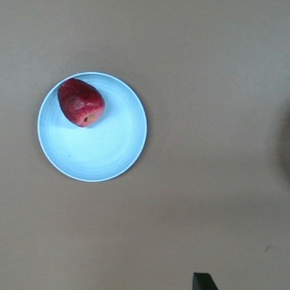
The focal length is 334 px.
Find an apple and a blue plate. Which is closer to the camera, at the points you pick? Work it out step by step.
Apple: at (81, 103), depth ~ 53.8 cm
Blue plate: at (99, 147), depth ~ 62.5 cm
Depths: 53.8 < 62.5
Answer: apple
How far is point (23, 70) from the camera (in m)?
0.608
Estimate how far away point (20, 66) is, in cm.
60.7
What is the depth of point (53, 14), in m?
0.592
